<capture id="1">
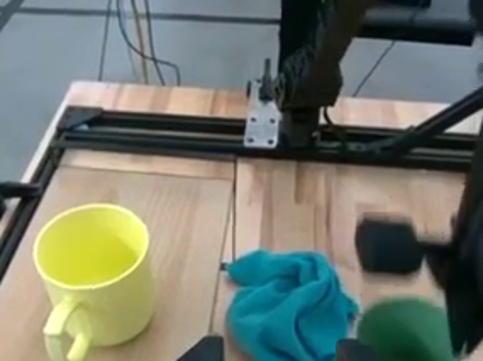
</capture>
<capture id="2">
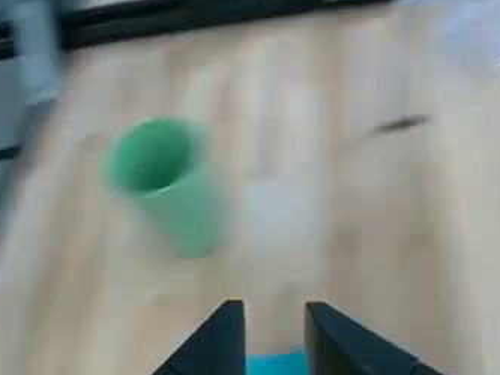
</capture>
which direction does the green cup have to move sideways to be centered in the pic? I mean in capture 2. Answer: right
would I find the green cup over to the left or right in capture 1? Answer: right
